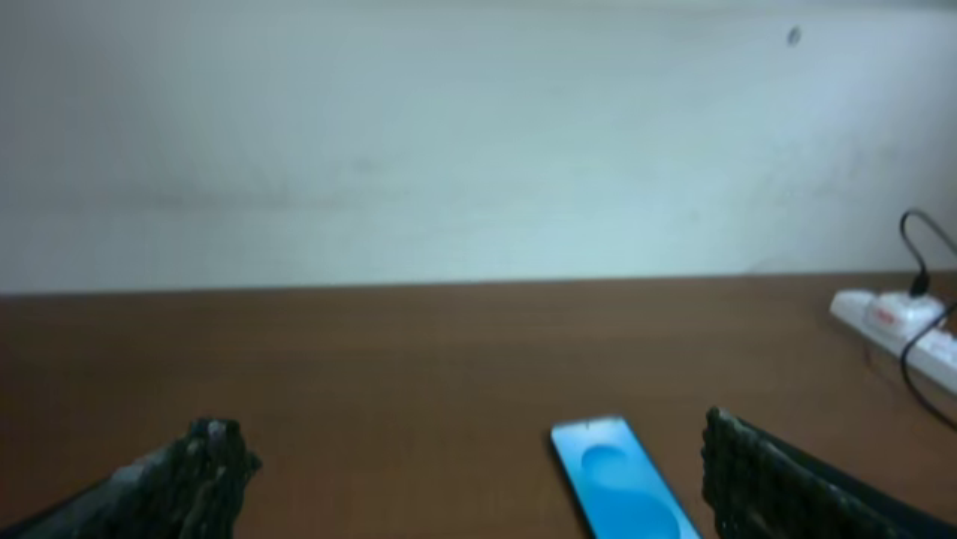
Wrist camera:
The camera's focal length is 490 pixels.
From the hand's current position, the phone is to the right.
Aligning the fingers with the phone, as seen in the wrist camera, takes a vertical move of 256 millimeters down.
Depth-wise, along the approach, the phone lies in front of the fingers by 192 millimeters.
